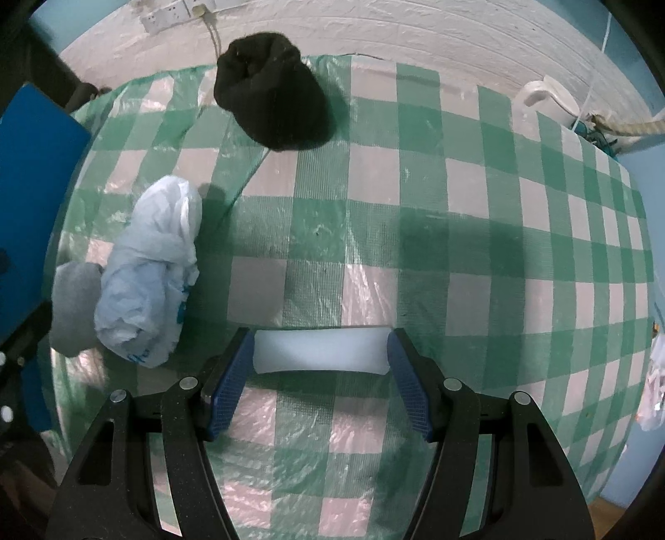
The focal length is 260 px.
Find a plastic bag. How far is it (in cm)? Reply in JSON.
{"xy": [151, 272], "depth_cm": 9.5}
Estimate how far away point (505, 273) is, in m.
0.12
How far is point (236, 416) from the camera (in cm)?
11.8
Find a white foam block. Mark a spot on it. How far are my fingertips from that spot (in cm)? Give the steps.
Where the fingertips would meet: at (323, 340), depth: about 12.9 cm
White foam block: at (338, 349), depth: about 12.0 cm
Ahead = object depth - fingertip depth = 12.0 - 12.9 = -0.9 cm
Right of the fingertips: about 0.7 cm
Down from the fingertips: about 0.2 cm
Distance = sqrt(ahead^2 + right^2 + down^2) = sqrt((-0.9)^2 + 0.7^2 + 0.2^2) = 1.2 cm
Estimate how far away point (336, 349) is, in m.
0.12
